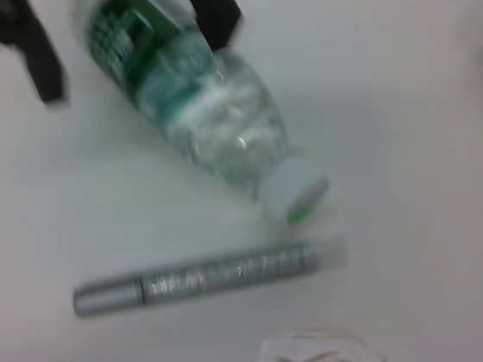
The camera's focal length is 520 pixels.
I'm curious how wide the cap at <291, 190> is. 31 millimeters
